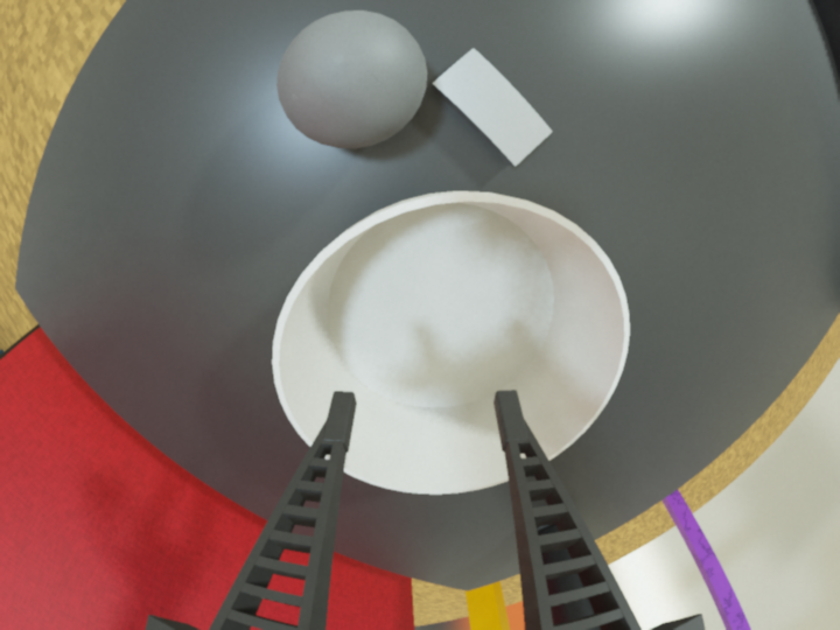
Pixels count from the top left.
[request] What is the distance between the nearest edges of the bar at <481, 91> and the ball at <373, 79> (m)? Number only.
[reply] 0.01
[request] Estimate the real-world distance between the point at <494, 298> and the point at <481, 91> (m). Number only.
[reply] 0.12
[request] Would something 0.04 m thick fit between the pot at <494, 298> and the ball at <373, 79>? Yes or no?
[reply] No
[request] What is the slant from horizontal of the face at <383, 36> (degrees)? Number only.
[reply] 35
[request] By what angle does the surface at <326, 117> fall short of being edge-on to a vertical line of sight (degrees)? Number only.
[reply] 49
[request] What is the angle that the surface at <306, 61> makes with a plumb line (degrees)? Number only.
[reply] 67
